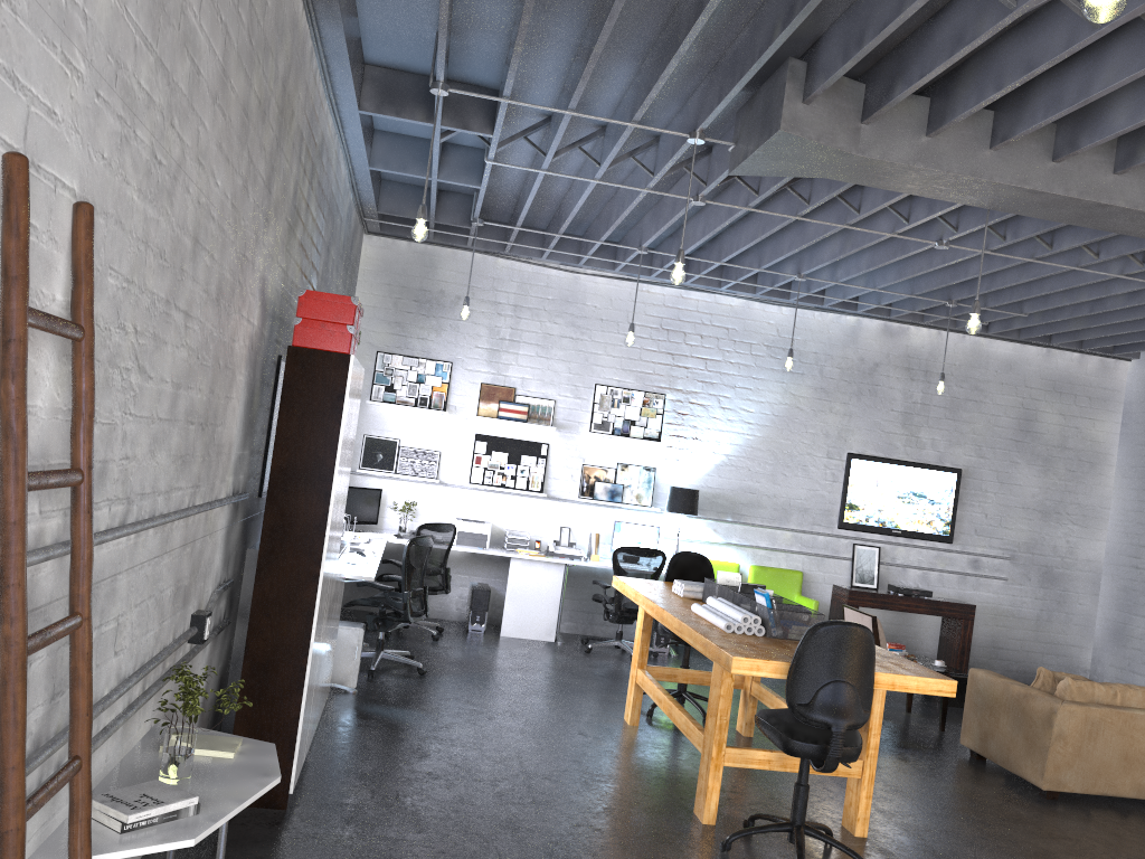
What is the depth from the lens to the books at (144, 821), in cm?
284.4
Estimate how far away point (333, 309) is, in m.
4.468
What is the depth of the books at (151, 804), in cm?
283.4
